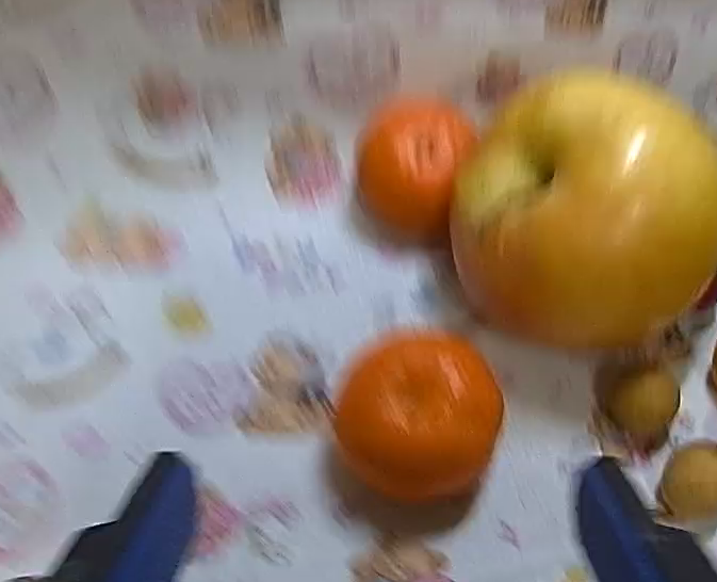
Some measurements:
The distance from the camera to the spot at pixel (50, 366) comes out to 21 centimeters.
Of the pair the spot at pixel (349, 180) and the spot at pixel (361, 549), the one farther out is the spot at pixel (349, 180).
The distance from the camera to the spot at pixel (559, 381) is 22 centimeters.
